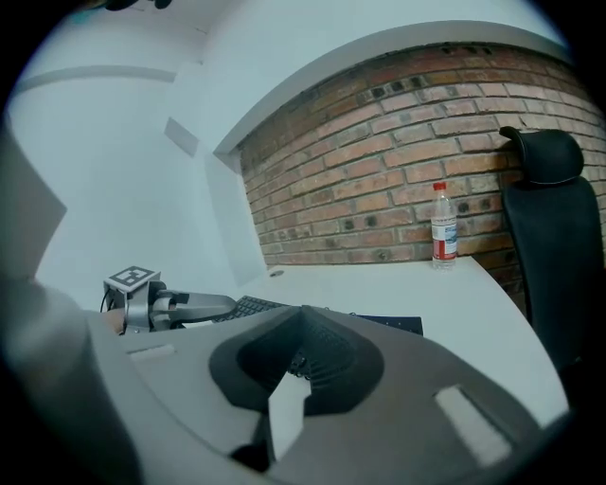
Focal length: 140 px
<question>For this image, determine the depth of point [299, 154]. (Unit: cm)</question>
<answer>59.1 centimeters</answer>
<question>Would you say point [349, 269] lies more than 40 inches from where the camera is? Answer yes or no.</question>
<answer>no</answer>
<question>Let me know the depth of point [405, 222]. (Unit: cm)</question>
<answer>43.6 centimeters</answer>
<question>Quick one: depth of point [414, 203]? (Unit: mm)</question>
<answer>407 millimeters</answer>
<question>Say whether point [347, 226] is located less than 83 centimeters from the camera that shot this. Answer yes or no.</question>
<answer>yes</answer>
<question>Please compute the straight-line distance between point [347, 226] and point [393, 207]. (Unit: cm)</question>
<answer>18.6 centimeters</answer>
